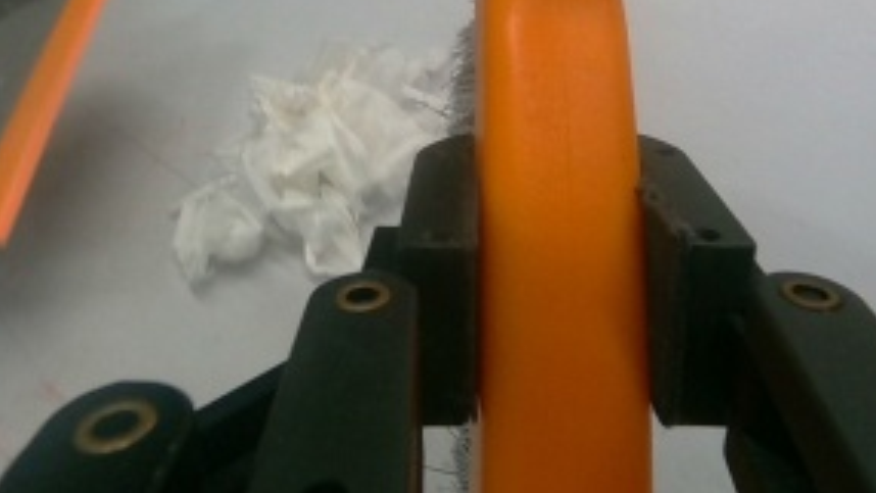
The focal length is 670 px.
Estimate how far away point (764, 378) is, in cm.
7.0
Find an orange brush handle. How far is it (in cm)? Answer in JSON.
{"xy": [565, 372], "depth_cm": 8.0}
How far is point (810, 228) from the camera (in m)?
0.233
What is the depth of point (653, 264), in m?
0.082
